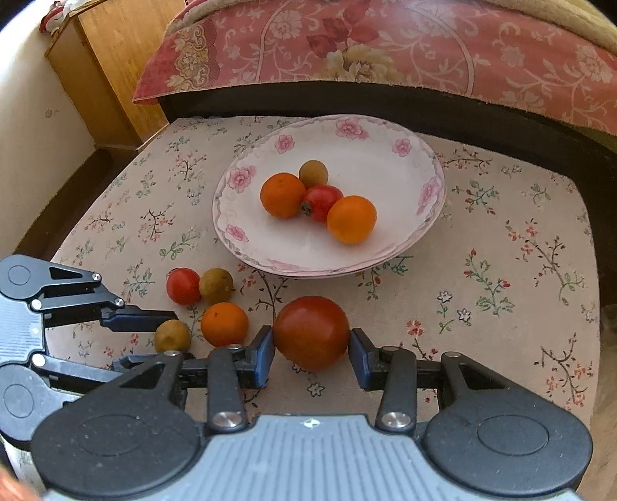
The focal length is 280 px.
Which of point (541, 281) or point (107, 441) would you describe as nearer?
point (107, 441)

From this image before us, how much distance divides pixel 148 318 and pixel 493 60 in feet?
1.160

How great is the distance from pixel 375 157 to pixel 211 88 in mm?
259

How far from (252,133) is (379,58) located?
179mm

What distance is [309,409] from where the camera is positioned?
0.510ft

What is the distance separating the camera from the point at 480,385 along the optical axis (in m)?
0.069

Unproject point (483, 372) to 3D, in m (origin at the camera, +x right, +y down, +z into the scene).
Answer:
(0.052, 0.031, 0.071)

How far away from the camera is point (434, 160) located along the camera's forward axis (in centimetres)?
19.6

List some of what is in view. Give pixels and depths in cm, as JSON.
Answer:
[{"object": "large red tomato", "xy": [311, 332], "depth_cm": 12.8}, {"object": "flowered white plate", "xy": [417, 227], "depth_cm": 17.0}, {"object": "wooden cabinet", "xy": [112, 66], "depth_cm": 48.4}, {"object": "pink flowered blanket", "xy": [386, 46], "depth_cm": 21.3}, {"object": "yellow-brown fruit", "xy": [172, 335], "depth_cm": 17.3}]

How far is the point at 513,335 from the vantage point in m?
0.147

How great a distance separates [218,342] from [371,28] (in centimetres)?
30.9

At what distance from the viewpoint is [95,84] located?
528 mm

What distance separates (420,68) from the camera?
0.212 m

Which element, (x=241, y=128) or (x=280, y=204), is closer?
(x=280, y=204)

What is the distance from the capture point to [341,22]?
0.701ft

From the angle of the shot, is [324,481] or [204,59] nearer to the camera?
[324,481]

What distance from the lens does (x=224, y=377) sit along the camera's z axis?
0.077 m

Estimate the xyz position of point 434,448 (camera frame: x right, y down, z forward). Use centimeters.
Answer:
(2.4, 3.5, 4.4)
